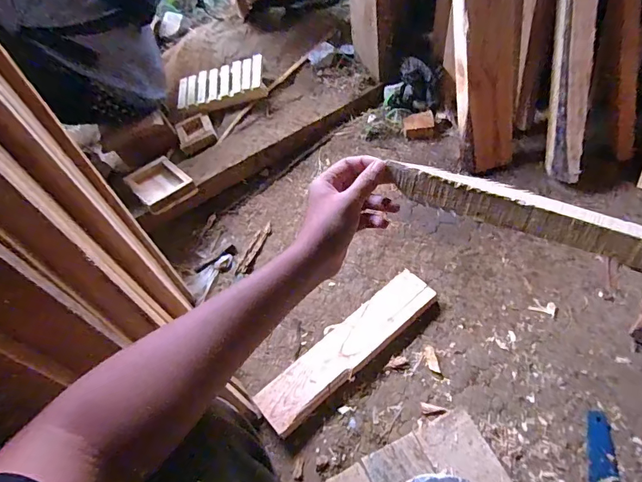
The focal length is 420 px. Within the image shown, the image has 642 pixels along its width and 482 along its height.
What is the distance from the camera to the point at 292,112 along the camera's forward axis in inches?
50.12

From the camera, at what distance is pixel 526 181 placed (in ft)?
3.54

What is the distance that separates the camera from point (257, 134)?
1.23 metres

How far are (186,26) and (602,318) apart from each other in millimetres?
1713

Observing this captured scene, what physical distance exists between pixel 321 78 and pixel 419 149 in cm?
39.2

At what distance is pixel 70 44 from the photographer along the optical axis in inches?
39.02

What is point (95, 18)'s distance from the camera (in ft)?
3.24

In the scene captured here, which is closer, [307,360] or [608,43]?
[307,360]

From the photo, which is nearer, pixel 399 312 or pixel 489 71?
pixel 399 312

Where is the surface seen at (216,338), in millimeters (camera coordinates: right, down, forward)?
(-88, 82, 361)

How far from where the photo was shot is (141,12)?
3.368 feet

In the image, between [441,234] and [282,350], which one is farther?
[441,234]

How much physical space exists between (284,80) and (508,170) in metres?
0.72

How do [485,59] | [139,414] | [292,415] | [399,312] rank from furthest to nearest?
[485,59] → [399,312] → [292,415] → [139,414]

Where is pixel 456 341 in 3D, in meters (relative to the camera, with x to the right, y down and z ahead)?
(0.276, 0.203, 0.829)

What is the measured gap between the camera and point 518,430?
27.89 inches

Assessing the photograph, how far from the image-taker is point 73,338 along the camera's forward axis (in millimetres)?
419

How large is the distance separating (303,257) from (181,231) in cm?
76.6

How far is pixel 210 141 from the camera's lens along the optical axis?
1.27 m

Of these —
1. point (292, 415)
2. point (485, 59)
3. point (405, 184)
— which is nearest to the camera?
point (405, 184)

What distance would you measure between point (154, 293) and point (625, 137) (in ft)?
3.65

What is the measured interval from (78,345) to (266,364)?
0.49m

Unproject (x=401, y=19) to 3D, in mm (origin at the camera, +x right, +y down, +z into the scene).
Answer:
(245, -664, 1240)
